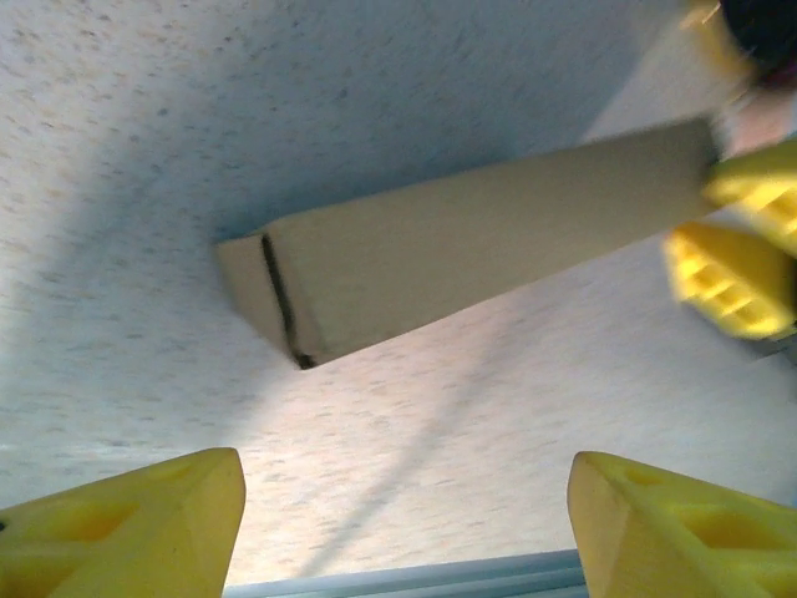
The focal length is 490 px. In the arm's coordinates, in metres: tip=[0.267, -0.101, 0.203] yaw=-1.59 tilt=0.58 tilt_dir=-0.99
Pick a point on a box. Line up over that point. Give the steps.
Box: pixel (330, 280)
Going straight down, the gripper lands at: (239, 311)
Offset right in the picture ≈ 0.001 m
Offset up in the picture ≈ 0.033 m
Picture right, in the arm's axes = (cos(yaw), sin(yaw)) = (cos(-1.59), sin(-1.59)) = (-0.019, -1.000)
Picture up, in the arm's axes = (-sin(yaw), cos(yaw)) = (1.000, -0.019)
Move = offset right * picture right + offset up * picture up = 0.001 * (-0.019, -1.000) + 0.033 * (1.000, -0.019) = (0.033, -0.002) m
Goal = tip + move = (0.267, -0.101) + (0.033, -0.002) = (0.300, -0.103) m
Distance to move = sqrt(0.033^2 + (-0.002)^2) = 0.033 m
Lined up already (within 0.02 m)? 0.033 >= 0.02, so no
